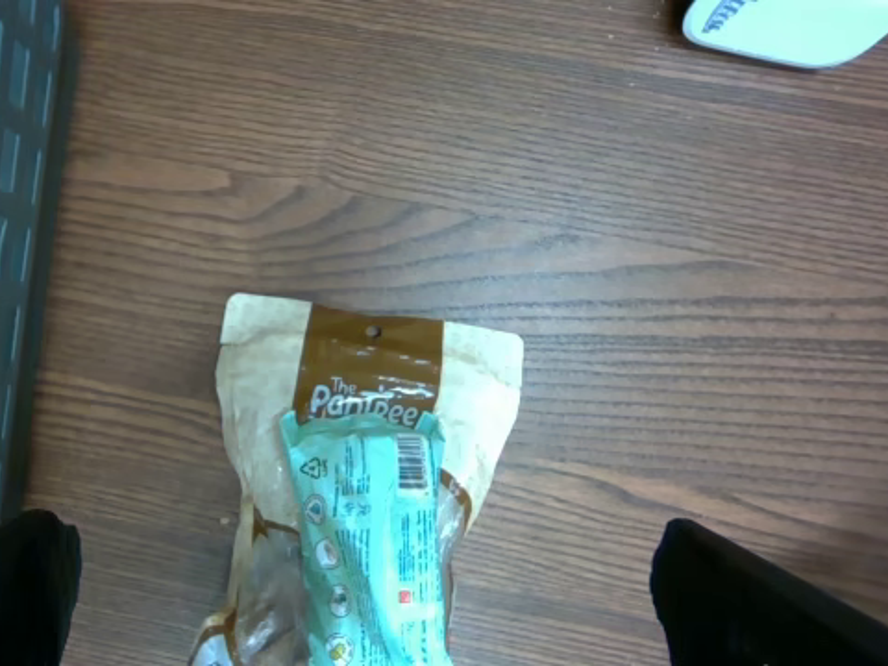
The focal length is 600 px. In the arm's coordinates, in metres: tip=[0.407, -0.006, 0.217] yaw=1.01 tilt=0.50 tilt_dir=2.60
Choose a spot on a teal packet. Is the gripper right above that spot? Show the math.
Teal packet: pixel (376, 537)
Spot straight below the gripper: (359, 424)
Gap right in the picture ≈ 0.008 m
Gap up in the picture ≈ -0.049 m
Picture right, in the arm's axes = (cos(yaw), sin(yaw)) = (cos(1.01), sin(1.01)) = (0.532, 0.847)
Picture up, in the arm's axes = (-sin(yaw), cos(yaw)) = (-0.847, 0.532)
Move = gap right × picture right + gap up × picture up = 0.008 × (0.532, 0.847) + (-0.049) × (-0.847, 0.532) = (0.046, -0.019) m
Target = tip + move = (0.407, -0.006) + (0.046, -0.019) = (0.453, -0.025) m
Distance to move = √(0.046² + (-0.019)²) = 0.050 m
Lined up (within 0.02 m)? 0.050 ≥ 0.02, so no
